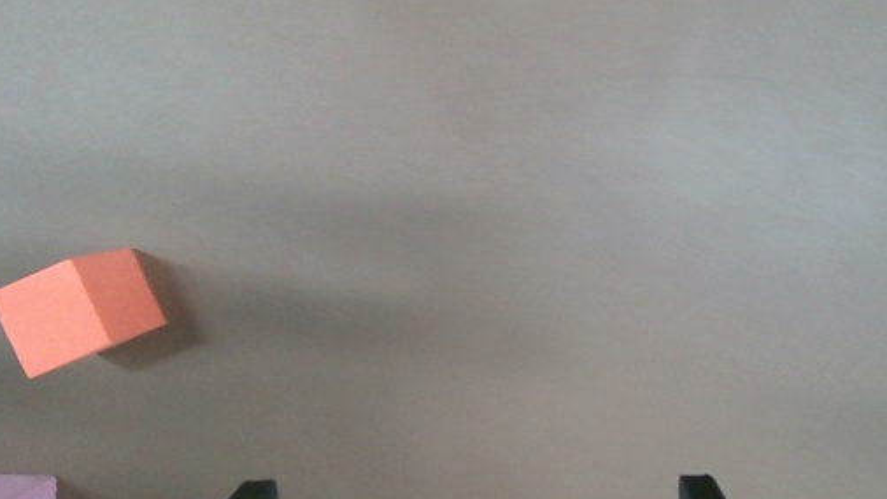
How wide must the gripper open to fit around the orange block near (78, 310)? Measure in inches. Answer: 2.3
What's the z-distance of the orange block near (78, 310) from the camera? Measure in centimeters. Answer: 41.5
